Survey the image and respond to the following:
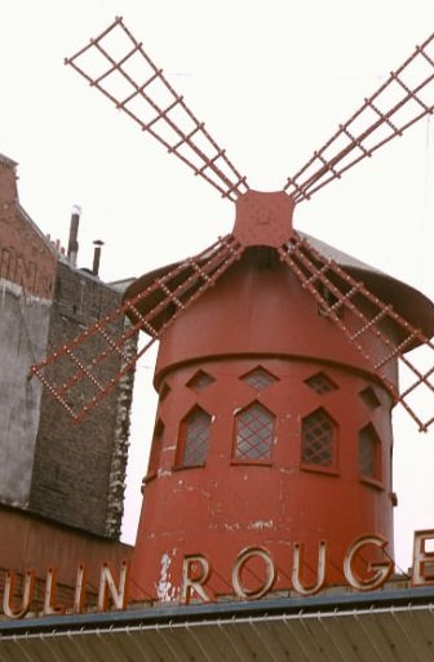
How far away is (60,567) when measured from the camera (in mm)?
32438

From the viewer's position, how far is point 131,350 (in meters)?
35.7

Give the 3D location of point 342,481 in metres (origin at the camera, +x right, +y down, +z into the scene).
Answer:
(1.93, 2.31, 26.23)

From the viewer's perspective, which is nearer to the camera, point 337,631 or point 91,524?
point 337,631

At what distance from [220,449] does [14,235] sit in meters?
9.25

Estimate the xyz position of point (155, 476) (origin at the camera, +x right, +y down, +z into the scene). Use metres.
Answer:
(-0.97, 2.31, 27.13)

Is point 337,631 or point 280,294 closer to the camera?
point 337,631

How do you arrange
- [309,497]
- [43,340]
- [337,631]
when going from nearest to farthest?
[337,631], [309,497], [43,340]

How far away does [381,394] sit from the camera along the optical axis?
27.6 meters

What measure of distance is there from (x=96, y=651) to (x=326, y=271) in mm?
7376

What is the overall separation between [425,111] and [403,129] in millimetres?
461

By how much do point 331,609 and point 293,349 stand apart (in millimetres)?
6708

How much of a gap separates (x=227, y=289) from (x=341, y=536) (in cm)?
444

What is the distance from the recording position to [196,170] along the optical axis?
2848 centimetres

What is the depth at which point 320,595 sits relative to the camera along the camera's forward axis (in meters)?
21.0

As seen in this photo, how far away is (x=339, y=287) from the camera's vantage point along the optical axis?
27.3 metres

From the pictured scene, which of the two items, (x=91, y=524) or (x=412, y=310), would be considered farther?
(x=91, y=524)

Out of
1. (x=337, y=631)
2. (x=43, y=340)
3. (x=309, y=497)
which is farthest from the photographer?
(x=43, y=340)

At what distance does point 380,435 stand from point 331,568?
2.97 metres

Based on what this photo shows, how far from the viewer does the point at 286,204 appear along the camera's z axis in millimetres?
27721

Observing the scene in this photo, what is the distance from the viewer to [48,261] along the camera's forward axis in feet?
113

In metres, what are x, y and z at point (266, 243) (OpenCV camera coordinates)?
(0.78, -1.38, 27.10)

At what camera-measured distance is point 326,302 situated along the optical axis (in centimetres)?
2661
